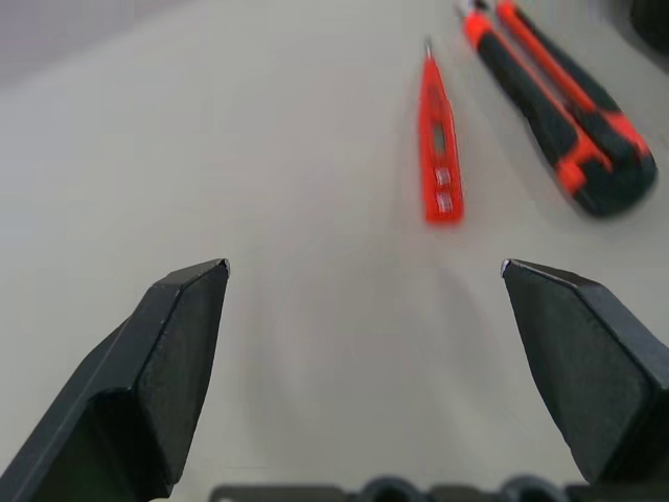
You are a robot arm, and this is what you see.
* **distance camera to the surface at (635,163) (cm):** 17.6
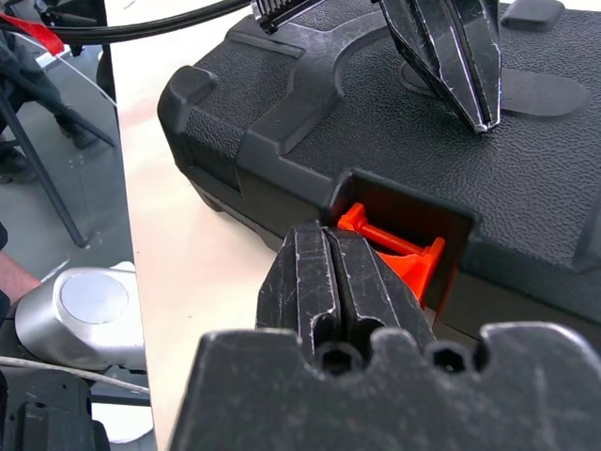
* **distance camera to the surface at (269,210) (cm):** 13.8
